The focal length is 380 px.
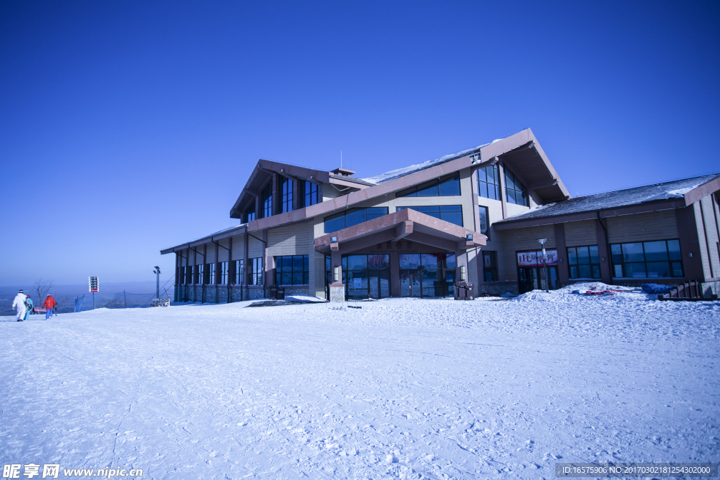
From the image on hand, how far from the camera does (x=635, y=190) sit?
935 inches

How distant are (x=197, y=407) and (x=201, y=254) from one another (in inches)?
1345

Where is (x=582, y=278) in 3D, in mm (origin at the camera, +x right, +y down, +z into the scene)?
(13203, 2280, 22772)

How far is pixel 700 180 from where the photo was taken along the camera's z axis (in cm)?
2049

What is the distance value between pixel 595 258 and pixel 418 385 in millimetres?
21485

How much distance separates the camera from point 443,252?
23.0 m

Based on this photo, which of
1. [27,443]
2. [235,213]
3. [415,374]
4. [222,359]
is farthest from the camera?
[235,213]

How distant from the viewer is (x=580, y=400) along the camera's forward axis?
4499mm

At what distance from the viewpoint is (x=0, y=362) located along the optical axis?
7.27 meters

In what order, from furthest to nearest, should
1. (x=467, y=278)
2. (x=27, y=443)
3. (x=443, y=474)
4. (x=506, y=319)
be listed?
1. (x=467, y=278)
2. (x=506, y=319)
3. (x=27, y=443)
4. (x=443, y=474)

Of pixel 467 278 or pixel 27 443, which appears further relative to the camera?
pixel 467 278

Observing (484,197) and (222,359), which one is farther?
(484,197)

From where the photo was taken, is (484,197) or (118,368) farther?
(484,197)

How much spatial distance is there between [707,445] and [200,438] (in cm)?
461

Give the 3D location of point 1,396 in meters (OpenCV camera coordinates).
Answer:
(-4.88, 2.13, 5.18)

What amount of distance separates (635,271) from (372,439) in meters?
22.7

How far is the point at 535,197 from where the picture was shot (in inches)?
1190

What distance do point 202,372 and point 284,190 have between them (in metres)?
22.7

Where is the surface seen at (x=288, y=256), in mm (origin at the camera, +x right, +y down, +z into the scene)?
(-4618, 1083, 24541)

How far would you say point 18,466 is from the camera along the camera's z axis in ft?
10.9

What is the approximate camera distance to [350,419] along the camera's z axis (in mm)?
4119

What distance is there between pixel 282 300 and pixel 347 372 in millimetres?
16258

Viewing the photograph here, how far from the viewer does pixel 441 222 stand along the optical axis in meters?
19.8
